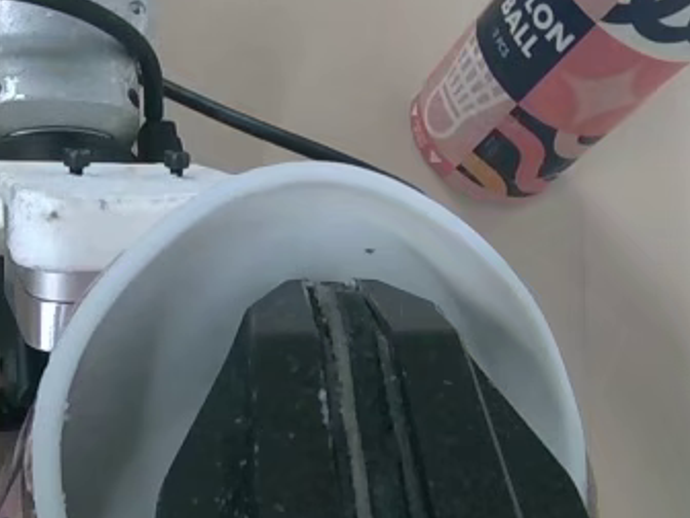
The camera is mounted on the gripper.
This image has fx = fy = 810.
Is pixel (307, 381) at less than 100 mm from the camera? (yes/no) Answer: yes
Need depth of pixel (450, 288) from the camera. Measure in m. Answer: 0.099 m
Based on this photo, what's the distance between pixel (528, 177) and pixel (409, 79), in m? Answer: 0.072 m
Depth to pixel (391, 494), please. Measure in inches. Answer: 2.5 in
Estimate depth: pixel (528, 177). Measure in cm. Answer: 32.1 cm
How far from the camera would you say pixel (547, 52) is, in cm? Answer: 27.7 cm
